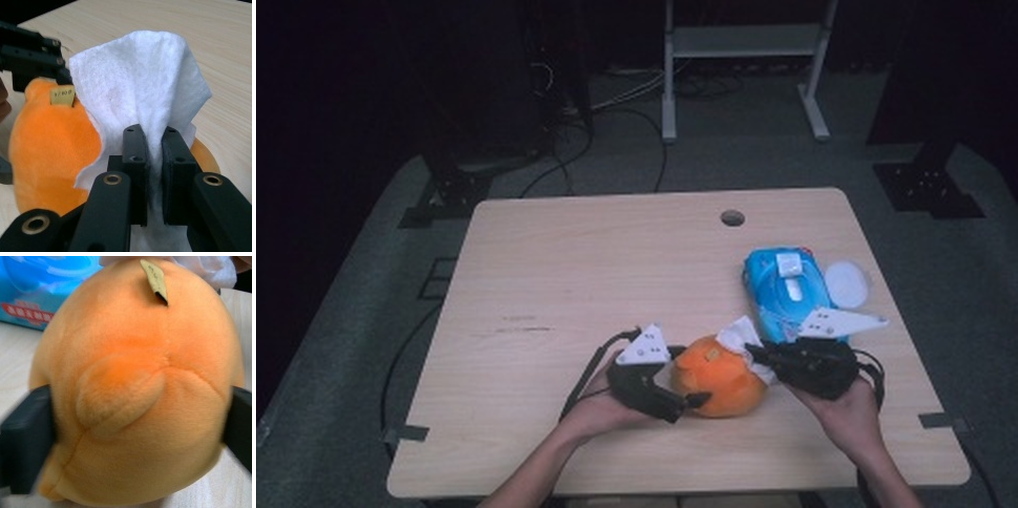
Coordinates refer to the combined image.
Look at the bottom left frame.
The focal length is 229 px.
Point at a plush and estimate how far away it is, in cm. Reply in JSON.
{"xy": [136, 386], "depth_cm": 6.7}
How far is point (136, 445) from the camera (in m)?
0.073
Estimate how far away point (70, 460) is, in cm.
8.1
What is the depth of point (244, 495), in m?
0.149
